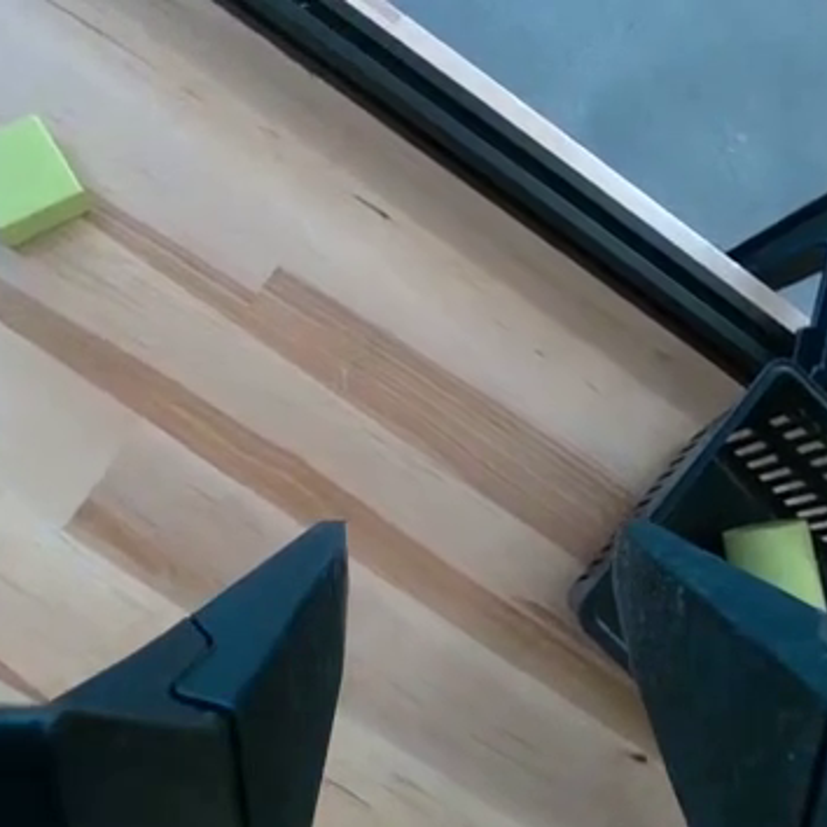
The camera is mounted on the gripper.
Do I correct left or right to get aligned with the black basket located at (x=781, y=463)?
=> Right, as far as I can tell.
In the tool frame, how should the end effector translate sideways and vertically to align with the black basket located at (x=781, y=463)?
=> The gripper should go 0.120m right and 0.053m down.
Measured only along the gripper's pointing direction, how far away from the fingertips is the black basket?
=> Approx. 0.154m.
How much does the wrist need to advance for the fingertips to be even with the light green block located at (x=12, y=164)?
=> That'd be 0.159m.
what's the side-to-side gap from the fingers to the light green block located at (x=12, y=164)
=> Estimate: 0.141m left.
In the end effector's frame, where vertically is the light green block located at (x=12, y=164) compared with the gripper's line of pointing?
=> Should be 0.049m up.
